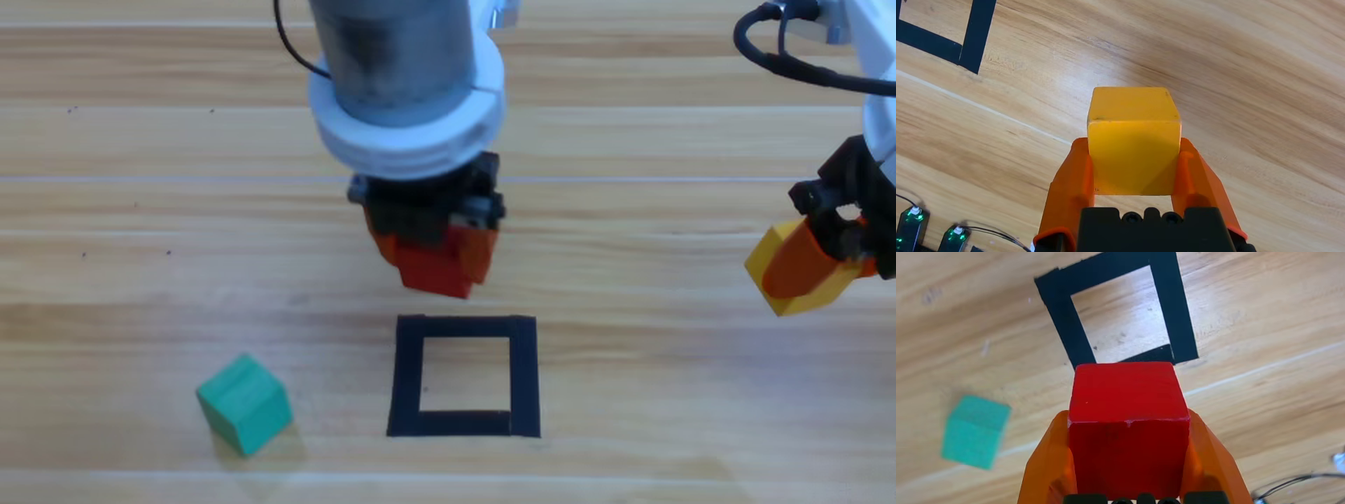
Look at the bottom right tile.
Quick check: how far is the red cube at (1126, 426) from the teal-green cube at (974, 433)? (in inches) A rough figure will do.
7

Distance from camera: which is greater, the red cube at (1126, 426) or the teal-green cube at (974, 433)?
teal-green cube

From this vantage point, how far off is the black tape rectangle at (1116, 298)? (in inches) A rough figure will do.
9

